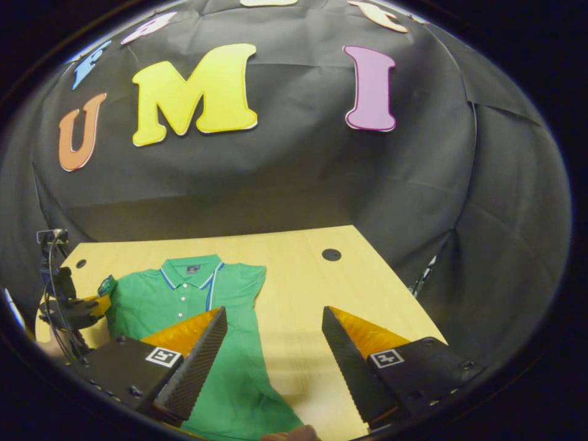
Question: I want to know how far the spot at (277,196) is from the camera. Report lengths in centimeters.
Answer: The spot at (277,196) sits about 52.0 centimeters away.

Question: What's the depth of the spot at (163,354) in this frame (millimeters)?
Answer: It's roughly 54 millimeters from the lens.

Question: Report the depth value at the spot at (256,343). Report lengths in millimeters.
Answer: The depth is 271 millimeters.

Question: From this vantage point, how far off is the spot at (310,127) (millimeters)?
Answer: The depth is 412 millimeters.

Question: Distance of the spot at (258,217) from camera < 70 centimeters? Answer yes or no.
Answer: Yes

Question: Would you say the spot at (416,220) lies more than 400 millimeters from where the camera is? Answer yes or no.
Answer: Yes

